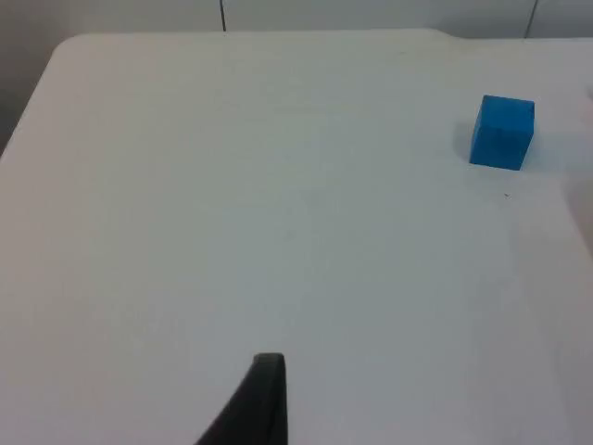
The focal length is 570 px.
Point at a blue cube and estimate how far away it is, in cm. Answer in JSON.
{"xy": [502, 133], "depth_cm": 54.2}
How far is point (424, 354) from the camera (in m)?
0.439
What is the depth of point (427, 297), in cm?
47.4
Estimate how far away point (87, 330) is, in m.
0.455
